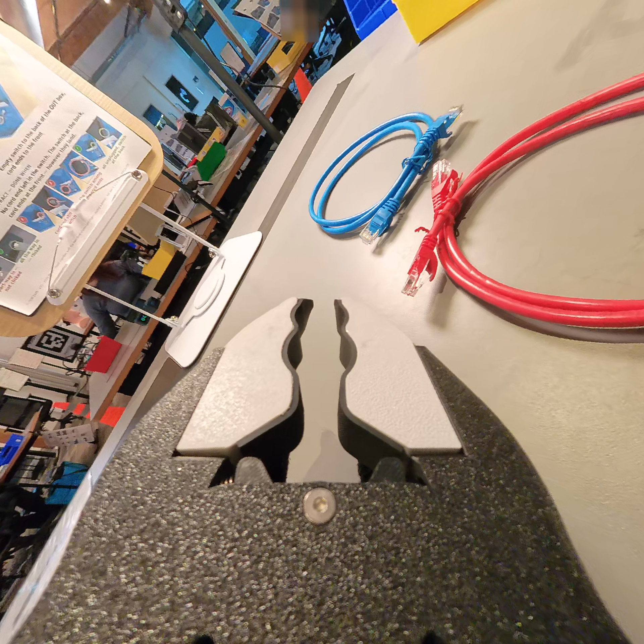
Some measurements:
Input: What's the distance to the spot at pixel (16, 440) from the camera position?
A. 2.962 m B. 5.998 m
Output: A
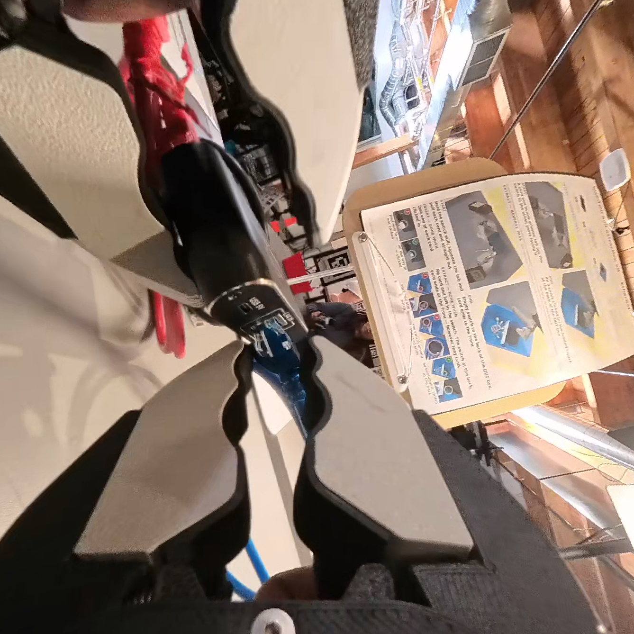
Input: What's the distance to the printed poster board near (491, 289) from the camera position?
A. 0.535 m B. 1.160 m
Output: A
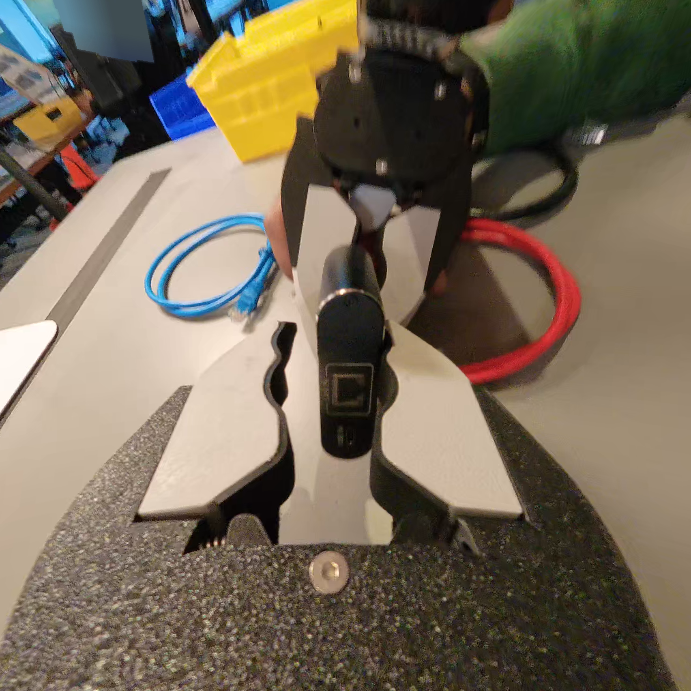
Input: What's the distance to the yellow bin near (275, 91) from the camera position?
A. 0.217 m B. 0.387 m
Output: B
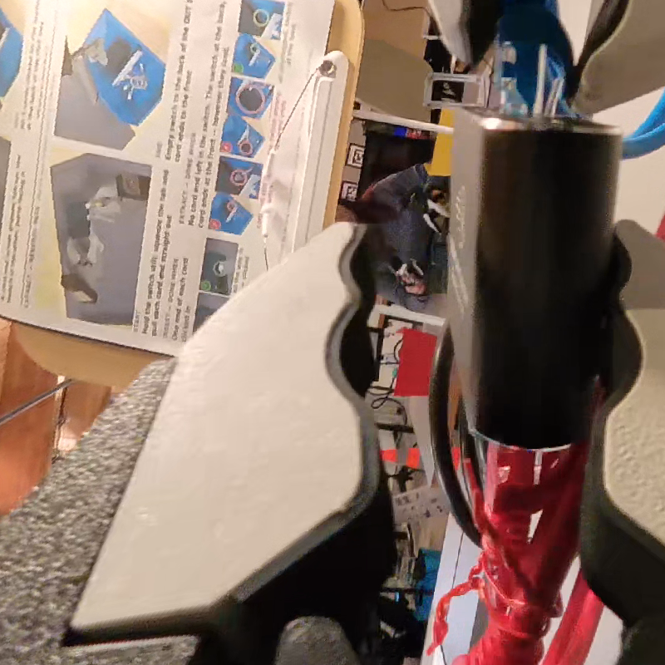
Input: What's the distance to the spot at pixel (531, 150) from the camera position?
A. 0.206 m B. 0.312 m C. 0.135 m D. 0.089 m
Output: D
